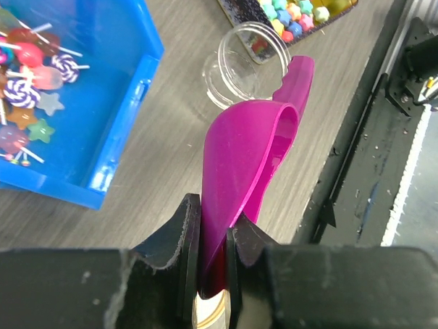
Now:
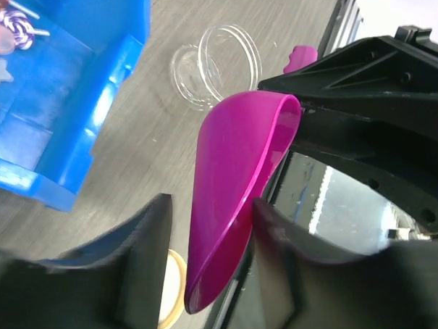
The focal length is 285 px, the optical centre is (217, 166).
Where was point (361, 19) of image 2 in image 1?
out of view
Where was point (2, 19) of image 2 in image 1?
[54, 63]
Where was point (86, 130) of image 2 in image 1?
[109, 140]
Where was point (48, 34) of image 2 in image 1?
[89, 67]
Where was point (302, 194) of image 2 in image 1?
[374, 190]
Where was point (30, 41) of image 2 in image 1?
[75, 75]
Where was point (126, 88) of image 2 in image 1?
[158, 100]
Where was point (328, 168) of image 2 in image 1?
[410, 159]
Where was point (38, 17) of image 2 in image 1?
[81, 55]
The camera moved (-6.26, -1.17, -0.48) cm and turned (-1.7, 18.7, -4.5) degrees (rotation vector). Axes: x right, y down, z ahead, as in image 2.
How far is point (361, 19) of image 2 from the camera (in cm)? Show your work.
Match in image 1: out of view, so can't triangulate
Depth ≈ 74.9 cm
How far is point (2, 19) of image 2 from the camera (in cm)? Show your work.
Match in image 1: (54, 63)
Lens distortion: small
Corrected for the turn = (54, 63) rotated by (1.7, -18.7, 4.5) degrees = (-95, -1)
Shift in x = -95 − 2 = -97 px
Pixels from centre = -95 − 217 = -312 px
Depth = (focal length × move right − pixels from centre × move ahead) / shift = (285 × (-6.26) − (-312) × (-0.48)) / (-97) = (-1784.1 − 149.76) / (-97) = -1933.86 / (-97) = 19.9 cm
